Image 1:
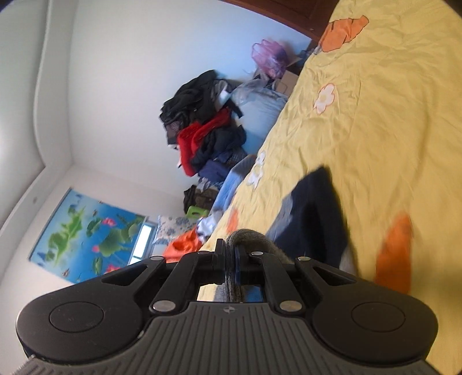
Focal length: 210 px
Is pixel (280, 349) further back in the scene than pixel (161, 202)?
nope
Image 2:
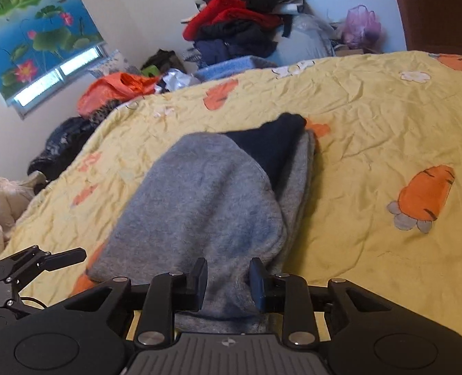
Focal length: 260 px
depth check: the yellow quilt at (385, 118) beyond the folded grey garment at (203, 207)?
yep
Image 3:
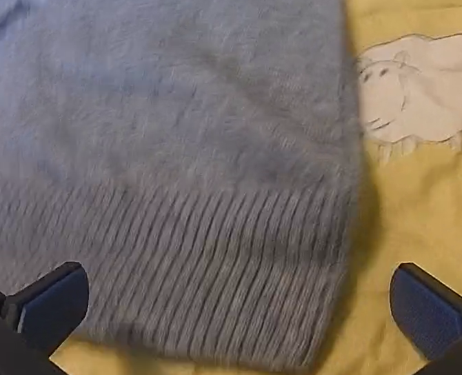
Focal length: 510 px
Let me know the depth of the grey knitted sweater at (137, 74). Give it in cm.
25.0 cm
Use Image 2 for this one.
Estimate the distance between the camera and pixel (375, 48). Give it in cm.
155.1 cm
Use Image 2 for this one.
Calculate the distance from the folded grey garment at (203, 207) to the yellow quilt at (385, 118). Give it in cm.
26.8 cm
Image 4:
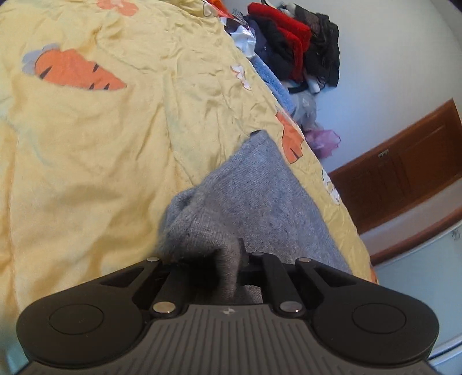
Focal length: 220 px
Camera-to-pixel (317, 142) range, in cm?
178.4 cm
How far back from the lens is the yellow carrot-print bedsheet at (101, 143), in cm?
11.9 cm
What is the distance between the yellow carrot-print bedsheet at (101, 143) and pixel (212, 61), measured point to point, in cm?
27.1 cm
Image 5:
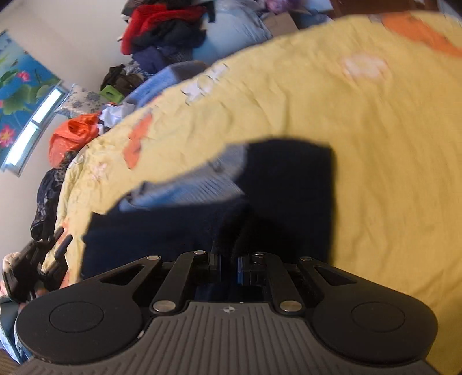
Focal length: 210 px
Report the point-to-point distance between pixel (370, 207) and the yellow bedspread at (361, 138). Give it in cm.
6.7 cm
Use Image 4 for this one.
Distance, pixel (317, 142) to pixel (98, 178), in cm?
194.1 cm
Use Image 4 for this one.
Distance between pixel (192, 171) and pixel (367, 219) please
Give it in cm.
265.2 cm
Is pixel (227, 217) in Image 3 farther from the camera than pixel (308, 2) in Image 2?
nope
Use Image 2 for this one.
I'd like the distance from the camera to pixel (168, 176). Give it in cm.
29.5 cm
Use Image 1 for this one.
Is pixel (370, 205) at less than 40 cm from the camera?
yep
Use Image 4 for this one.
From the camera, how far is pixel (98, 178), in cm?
11.0 cm
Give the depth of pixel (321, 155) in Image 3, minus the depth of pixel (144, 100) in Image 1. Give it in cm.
-199.3 cm
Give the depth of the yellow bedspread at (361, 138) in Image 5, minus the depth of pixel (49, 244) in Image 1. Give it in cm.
-179.4 cm
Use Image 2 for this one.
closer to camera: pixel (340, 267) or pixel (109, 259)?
pixel (340, 267)
